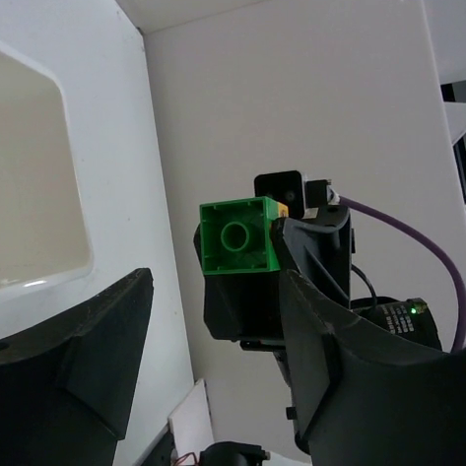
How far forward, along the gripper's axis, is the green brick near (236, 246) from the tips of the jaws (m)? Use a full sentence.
The approach depth from the fingertips to the green brick near (236, 246) is about 0.022 metres.
